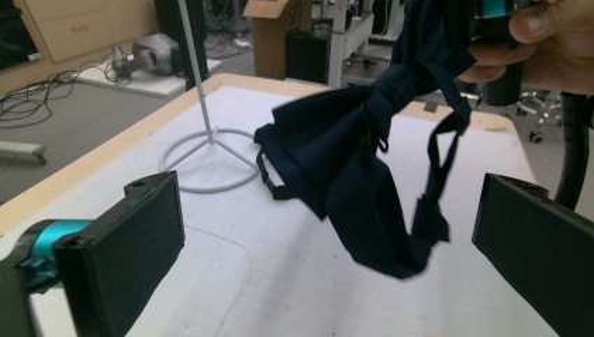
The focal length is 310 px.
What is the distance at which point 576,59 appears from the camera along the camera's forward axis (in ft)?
0.693

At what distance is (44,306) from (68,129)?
1.858 metres

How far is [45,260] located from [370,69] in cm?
258.1

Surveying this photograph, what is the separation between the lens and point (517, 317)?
236 millimetres

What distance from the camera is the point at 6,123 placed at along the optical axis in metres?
1.742

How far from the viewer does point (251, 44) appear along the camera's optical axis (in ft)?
9.730

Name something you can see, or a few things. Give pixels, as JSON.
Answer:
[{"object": "bow tie", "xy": [342, 152]}]

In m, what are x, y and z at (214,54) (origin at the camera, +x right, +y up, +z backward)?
(-0.744, 1.032, -2.753)

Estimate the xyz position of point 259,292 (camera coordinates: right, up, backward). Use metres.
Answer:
(-0.031, -0.102, -0.251)

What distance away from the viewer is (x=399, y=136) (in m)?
0.448

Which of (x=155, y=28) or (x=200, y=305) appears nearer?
(x=200, y=305)

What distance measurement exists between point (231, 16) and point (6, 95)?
6.936ft

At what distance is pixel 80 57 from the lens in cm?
239.3

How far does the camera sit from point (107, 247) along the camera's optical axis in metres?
0.055

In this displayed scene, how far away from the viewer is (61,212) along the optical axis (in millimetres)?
319

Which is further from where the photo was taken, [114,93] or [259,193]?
[114,93]

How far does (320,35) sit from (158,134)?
1.817 metres
